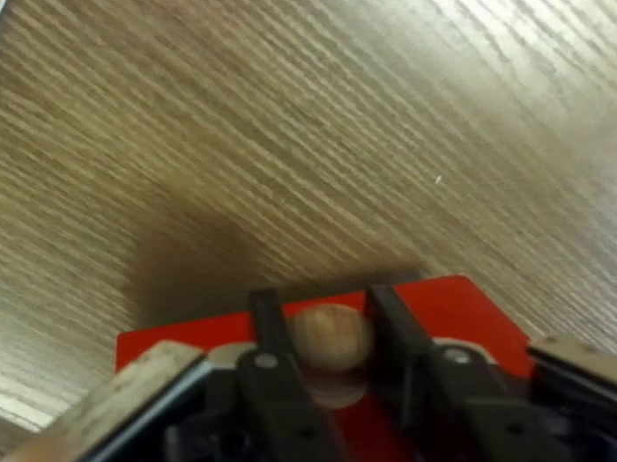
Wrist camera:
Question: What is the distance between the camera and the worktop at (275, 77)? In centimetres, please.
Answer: 19.7cm

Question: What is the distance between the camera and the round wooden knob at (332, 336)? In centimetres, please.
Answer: 14.1cm

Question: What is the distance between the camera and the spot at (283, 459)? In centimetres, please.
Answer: 8.8cm

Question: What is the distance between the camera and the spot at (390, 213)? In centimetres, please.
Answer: 22.1cm

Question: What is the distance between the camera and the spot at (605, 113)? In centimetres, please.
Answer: 22.4cm

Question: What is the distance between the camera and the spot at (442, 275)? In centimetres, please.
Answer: 23.4cm

